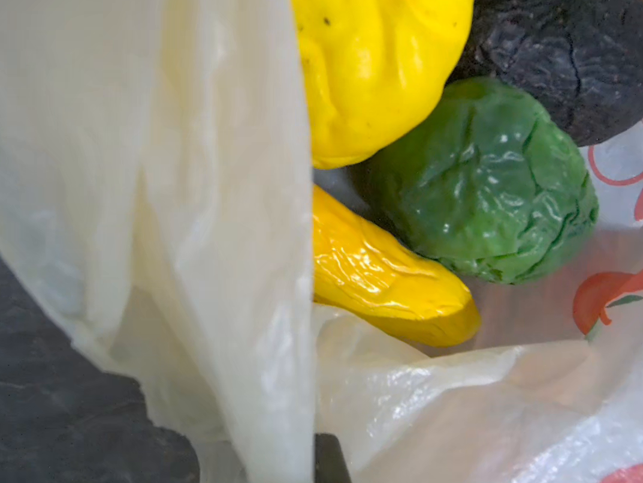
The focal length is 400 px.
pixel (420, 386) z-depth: 0.103 metres
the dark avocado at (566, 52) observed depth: 0.119 metres
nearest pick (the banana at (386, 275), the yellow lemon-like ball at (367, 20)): The yellow lemon-like ball
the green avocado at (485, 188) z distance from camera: 0.107 metres
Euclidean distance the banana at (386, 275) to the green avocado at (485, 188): 0.034 metres
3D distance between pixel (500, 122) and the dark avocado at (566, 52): 0.033 metres
